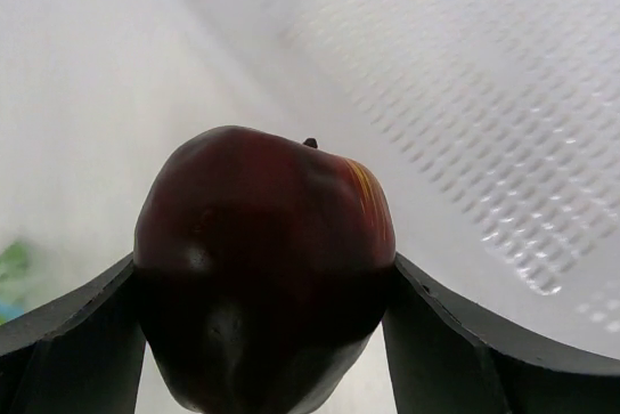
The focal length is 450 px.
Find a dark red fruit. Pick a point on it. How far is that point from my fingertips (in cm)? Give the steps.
Where the fingertips would meet: at (267, 259), depth ≈ 14.9 cm
Dark red fruit: at (262, 275), depth ≈ 10.1 cm
Forward = object depth − fingertip depth = 10.1 − 14.9 = -4.8 cm
Right of the fingertips ≈ 0.0 cm
Down from the fingertips ≈ -0.3 cm
Distance = √(forward² + right² + down²) = √((-4.8)² + 0.0² + (-0.3)²) = 4.8 cm
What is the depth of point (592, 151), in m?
0.28
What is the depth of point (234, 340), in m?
0.10
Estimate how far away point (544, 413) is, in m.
0.06
